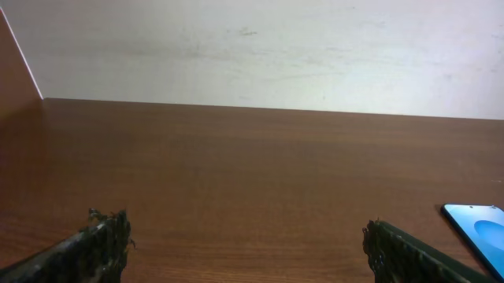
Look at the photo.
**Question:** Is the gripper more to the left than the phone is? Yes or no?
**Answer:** Yes.

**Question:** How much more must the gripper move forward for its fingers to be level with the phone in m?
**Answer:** 0.174 m forward.

